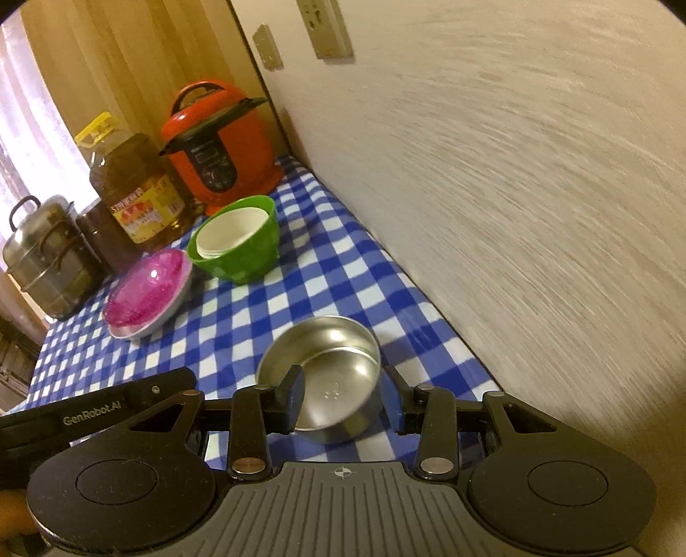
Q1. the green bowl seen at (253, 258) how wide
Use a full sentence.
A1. For the green bowl seen at (253, 258), the width is 12.5 centimetres.

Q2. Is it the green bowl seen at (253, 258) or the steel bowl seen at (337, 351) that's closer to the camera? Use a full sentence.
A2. Between the green bowl seen at (253, 258) and the steel bowl seen at (337, 351), the lens is nearest to the steel bowl.

